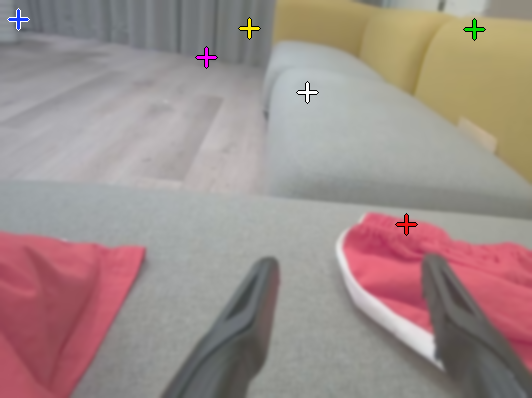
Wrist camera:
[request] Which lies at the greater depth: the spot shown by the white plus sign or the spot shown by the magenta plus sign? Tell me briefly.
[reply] The spot shown by the magenta plus sign lies farther out.
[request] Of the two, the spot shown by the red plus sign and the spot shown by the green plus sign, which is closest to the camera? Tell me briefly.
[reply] The spot shown by the red plus sign, by the look of it.
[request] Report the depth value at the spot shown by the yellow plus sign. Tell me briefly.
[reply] I'd estimate 3.53m.
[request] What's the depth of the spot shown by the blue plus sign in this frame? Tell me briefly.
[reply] 3.54m from the camera.
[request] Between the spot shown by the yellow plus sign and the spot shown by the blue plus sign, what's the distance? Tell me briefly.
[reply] Looks like 1.87m.
